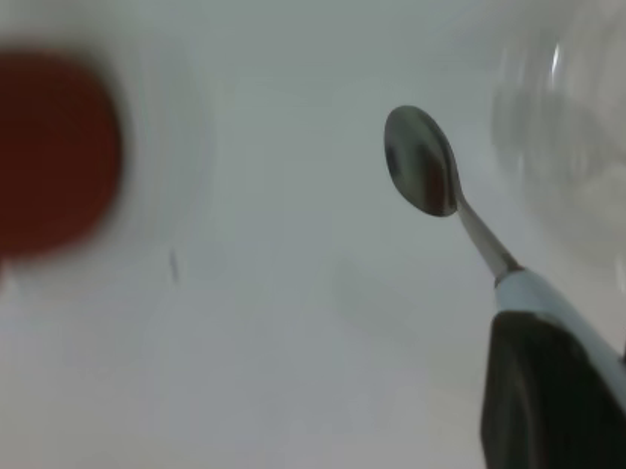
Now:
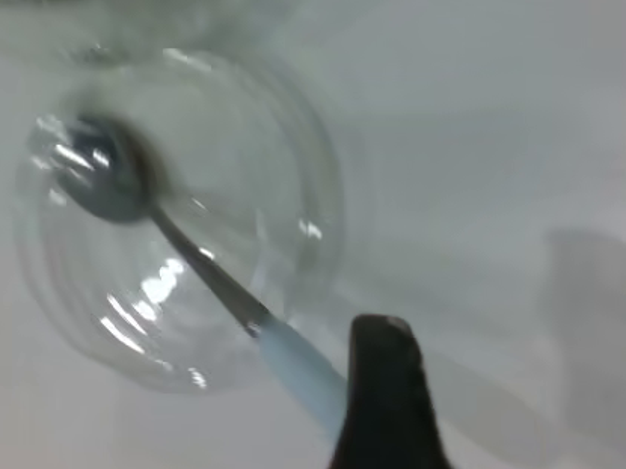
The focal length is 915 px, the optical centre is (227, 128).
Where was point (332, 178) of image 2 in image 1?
out of view
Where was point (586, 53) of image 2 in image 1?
out of view
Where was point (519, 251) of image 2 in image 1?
out of view
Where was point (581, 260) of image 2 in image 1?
out of view
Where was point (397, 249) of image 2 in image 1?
out of view
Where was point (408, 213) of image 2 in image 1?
out of view
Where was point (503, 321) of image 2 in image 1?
out of view
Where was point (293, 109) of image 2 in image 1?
out of view
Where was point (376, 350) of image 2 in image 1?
on the gripper
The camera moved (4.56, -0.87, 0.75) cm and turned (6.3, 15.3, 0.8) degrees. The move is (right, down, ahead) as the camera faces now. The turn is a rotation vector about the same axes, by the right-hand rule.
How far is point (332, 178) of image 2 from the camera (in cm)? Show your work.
Same point in image 1: out of view, so can't triangulate
Estimated depth ≈ 23.2 cm
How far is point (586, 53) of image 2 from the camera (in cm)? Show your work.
Same point in image 1: out of view, so can't triangulate
Estimated depth ≈ 20.1 cm
